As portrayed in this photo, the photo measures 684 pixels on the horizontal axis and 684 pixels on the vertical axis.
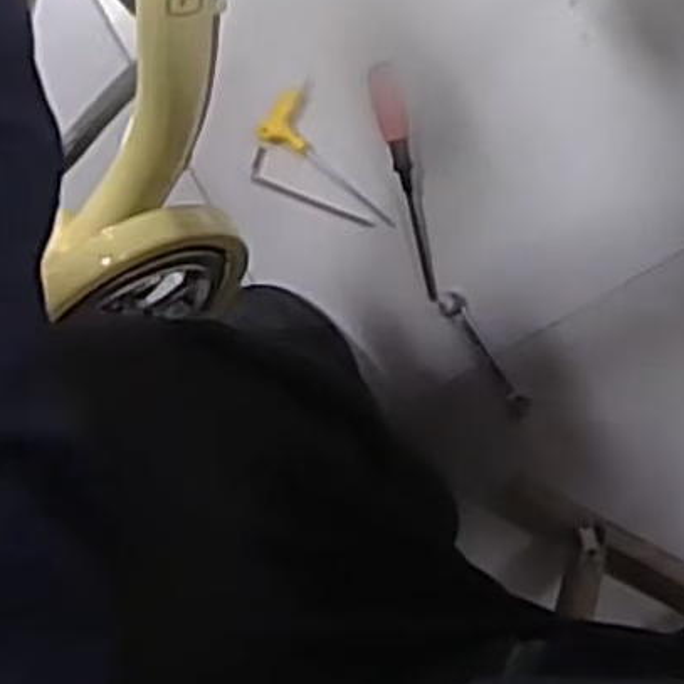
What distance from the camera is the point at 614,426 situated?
35.47 inches

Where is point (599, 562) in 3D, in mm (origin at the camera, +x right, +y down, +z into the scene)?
(208, 177, 889)

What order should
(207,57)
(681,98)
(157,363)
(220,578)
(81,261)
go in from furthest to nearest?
(681,98), (81,261), (207,57), (157,363), (220,578)

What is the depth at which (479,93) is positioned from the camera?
3.009ft

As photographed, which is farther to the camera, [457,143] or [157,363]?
[457,143]

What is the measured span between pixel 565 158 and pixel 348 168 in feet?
0.607

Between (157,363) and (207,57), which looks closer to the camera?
(157,363)

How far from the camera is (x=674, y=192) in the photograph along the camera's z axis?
0.890 m

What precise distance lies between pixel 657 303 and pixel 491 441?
0.182m

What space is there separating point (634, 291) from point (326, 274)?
265 millimetres

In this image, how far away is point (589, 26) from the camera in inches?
34.97

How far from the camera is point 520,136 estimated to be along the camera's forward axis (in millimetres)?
918

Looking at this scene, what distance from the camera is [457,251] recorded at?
0.940 meters

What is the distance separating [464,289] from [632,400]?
169 millimetres

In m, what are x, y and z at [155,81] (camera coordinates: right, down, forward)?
(-0.100, -0.143, 0.620)

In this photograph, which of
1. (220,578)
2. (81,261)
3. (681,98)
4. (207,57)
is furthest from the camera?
(681,98)

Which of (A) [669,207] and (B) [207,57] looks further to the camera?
(A) [669,207]

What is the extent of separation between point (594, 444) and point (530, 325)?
112 mm

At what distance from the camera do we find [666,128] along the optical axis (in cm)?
88.5

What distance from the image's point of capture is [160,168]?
694 mm

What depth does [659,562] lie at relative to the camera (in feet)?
2.913

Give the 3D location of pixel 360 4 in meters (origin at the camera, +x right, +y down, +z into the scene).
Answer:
(0.016, -0.281, 0.917)

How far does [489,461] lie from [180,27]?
19.55 inches
